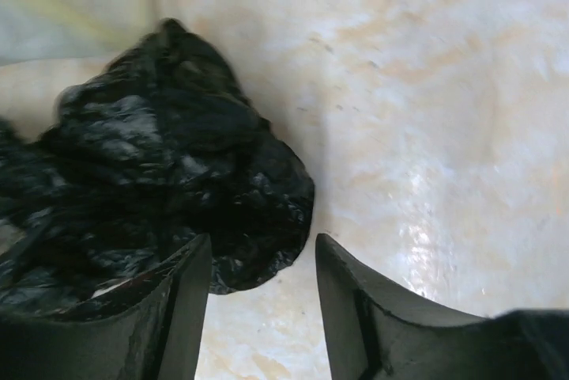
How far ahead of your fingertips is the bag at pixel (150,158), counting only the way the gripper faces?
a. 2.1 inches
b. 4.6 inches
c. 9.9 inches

a. 2.1 inches

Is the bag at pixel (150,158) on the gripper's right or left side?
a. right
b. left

b. left

